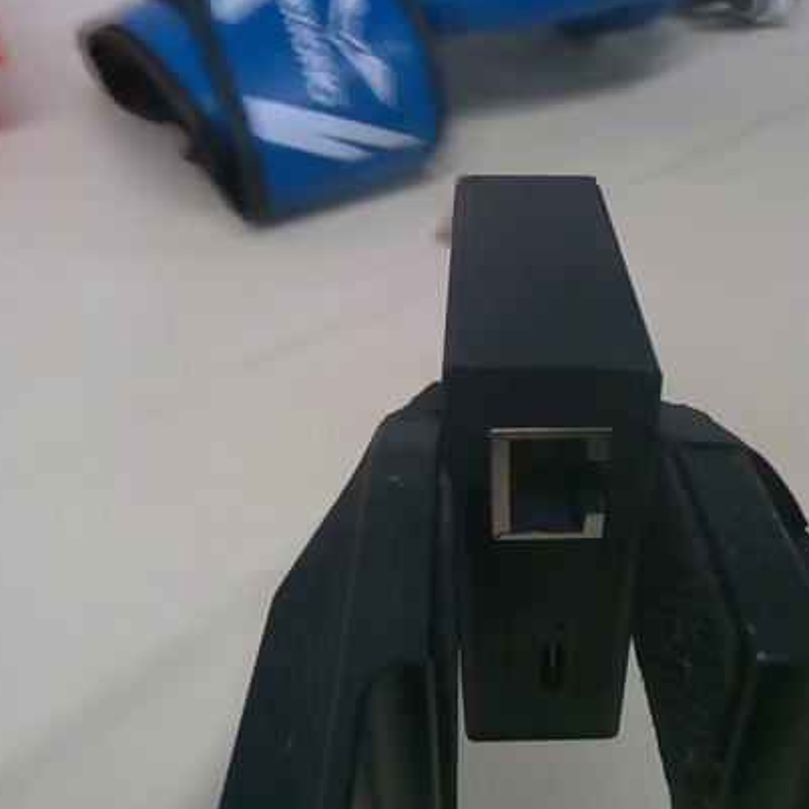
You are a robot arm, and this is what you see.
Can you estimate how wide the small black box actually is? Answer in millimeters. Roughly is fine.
19 millimetres.
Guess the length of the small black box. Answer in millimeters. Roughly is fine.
70 millimetres.
